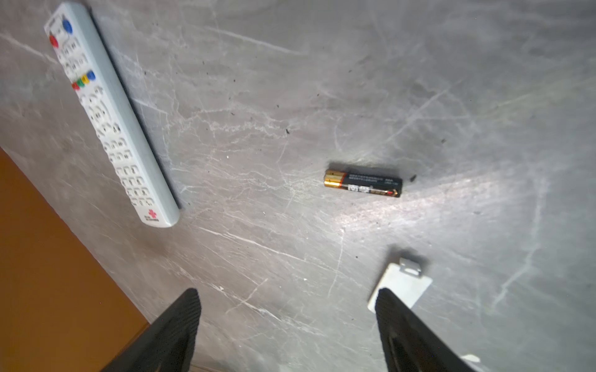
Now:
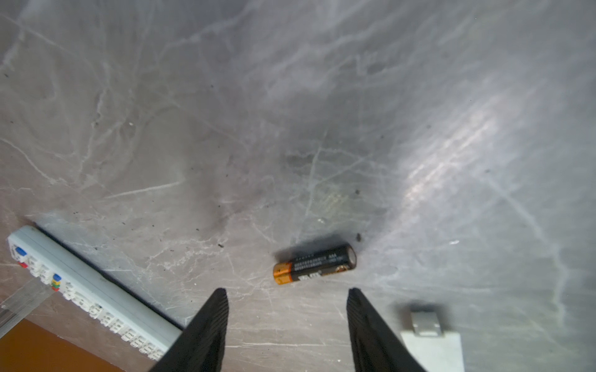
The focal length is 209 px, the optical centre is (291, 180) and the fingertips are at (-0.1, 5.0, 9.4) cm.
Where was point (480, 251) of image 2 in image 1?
[487, 229]
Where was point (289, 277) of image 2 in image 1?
[339, 182]
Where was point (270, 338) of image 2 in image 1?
[257, 237]
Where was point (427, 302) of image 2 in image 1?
[419, 254]
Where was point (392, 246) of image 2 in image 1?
[431, 197]
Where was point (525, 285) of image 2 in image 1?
[495, 266]
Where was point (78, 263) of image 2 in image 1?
[114, 76]
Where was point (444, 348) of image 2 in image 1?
[411, 288]
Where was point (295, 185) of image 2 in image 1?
[401, 110]
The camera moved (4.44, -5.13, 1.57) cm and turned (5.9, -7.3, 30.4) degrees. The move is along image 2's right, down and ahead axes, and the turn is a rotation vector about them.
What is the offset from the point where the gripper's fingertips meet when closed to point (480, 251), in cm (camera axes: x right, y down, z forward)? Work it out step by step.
Same point in image 1: (487, 229)
Lens distortion: small
With the camera's turn undone = (487, 229) rotated by (-5.9, 7.3, -30.4) degrees = (548, 129)
Disparity in y = 129 − 251 = -122 px
Pixels from centre = 129 − 180 = -51 px
Depth = (focal length × move down − pixels from centre × move ahead) ÷ disparity = (209 × (-5.13) − (-51) × 1.57) ÷ (-122) = (-1072.17 − (-80.07)) ÷ (-122) = -992.1 ÷ (-122) = 8.1 cm
Right of the camera ≈ 7.4 cm
Down from the camera ≈ 2.6 cm
From the fingertips = (right, down, depth) − fingertips = (7.4, 2.6, 8.1) − (-0.1, 5.0, 9.4) = (7.5, -2.4, -1.3) cm
Between the fingers? no
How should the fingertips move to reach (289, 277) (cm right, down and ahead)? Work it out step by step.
Same point in image 1: (339, 182)
Lens distortion: small
With the camera's turn undone = (339, 182) rotated by (-5.9, 7.3, -30.4) degrees = (367, 170)
Disparity in y = 170 − 277 = -107 px
Pixels from centre = 170 − 180 = -10 px
Depth = (focal length × move down − pixels from centre × move ahead) ÷ disparity = (209 × (-5.13) − (-10) × 1.57) ÷ (-107) = (-1072.17 − (-15.7)) ÷ (-107) = -1056.47 ÷ (-107) = 9.9 cm
Right of the camera ≈ -0.1 cm
Down from the camera ≈ 4.3 cm
From the fingertips = (right, down, depth) − fingertips = (-0.1, 4.3, 9.9) − (-0.1, 5.0, 9.4) = (0.0, -0.7, 0.5) cm
Between the fingers? maybe
